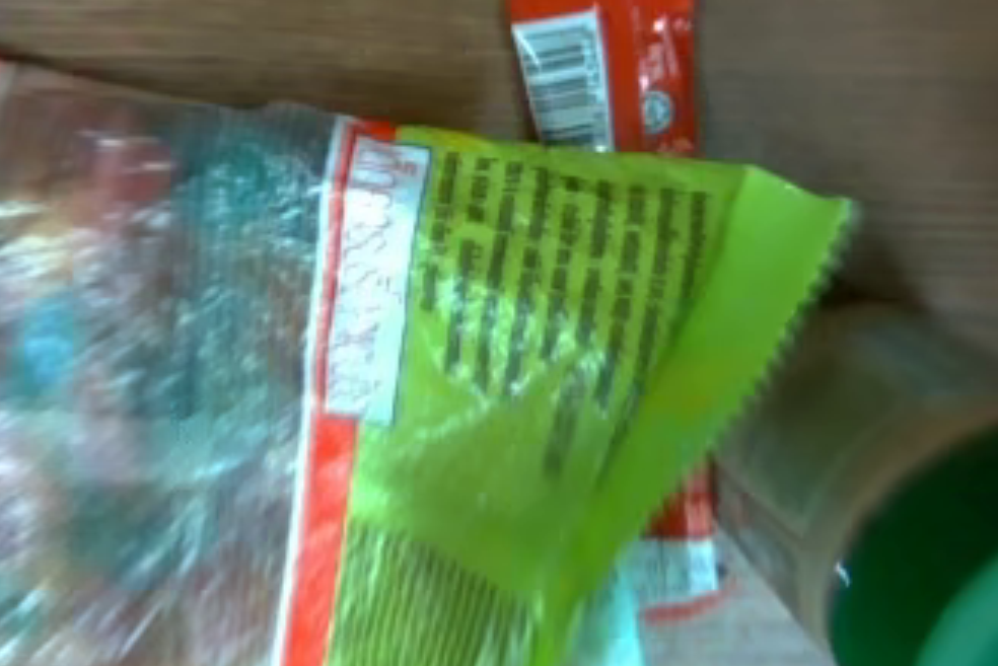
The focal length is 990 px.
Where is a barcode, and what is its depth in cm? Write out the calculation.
Pixel: (558, 41)
Edge pixels: (526, 94), (604, 79)
Apparent span = √((604 - 526)² + (94 - 79)²) = 79 px
Actual span ≈ 1.5 cm
Distance from the camera = focal length × actual span / apparent span = 990 × 1.5 / 79 = 18.8 cm
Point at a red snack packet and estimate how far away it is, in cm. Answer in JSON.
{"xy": [603, 4], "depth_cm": 18.7}
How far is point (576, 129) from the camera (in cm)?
19.5
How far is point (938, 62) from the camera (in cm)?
20.3
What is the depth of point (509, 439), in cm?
15.9
